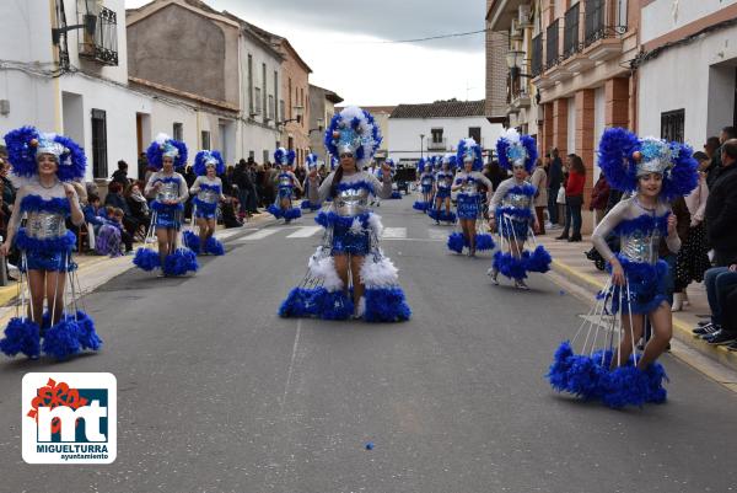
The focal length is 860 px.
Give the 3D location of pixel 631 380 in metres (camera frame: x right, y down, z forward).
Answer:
(1.90, 0.97, 6.21)

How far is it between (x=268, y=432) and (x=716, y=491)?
2661mm

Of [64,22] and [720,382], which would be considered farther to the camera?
[64,22]

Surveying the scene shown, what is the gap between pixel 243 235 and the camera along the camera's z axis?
21.3m

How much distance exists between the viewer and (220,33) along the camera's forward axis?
132 ft

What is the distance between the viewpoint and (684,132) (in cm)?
1528

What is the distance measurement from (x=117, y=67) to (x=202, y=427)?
67.9 feet

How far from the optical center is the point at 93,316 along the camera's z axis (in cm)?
997

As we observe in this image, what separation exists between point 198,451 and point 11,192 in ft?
28.4

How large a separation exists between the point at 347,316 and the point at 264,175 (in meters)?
23.8

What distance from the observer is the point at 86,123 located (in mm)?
21453

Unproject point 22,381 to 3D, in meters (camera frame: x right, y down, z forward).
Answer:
(-2.75, 1.08, 6.86)

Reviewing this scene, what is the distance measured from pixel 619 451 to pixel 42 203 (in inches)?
208

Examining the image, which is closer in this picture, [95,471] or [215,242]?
[95,471]

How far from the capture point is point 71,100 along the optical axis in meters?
21.1

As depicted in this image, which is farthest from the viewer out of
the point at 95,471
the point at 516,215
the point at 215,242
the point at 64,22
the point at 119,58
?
the point at 119,58

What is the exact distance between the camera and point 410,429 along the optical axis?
5.59 m

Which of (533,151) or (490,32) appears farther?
(490,32)

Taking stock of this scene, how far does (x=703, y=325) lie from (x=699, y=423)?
2.89m

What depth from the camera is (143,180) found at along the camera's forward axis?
855 inches

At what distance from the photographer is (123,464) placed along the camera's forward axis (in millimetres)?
4949

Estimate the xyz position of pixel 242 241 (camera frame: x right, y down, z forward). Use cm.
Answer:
(-284, -11, 1942)

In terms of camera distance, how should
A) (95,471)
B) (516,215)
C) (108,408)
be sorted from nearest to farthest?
(95,471) → (108,408) → (516,215)
